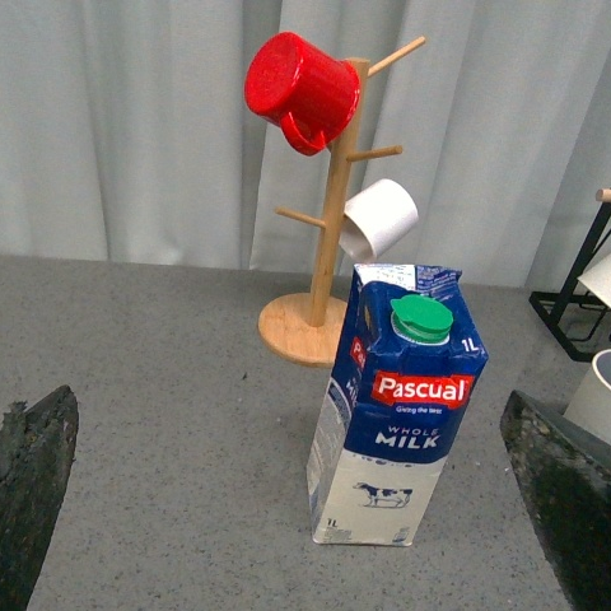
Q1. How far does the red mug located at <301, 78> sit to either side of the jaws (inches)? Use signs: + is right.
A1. 1.5

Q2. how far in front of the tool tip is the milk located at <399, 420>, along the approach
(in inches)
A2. 5.4

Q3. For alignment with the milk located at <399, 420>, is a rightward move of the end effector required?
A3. Yes.

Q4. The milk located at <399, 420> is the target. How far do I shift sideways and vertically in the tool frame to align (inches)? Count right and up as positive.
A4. (3.1, -5.0)

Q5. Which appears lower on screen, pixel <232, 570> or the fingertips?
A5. Pixel <232, 570>.

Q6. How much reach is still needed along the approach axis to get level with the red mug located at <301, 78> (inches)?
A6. 13.4

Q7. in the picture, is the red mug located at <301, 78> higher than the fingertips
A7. Yes.

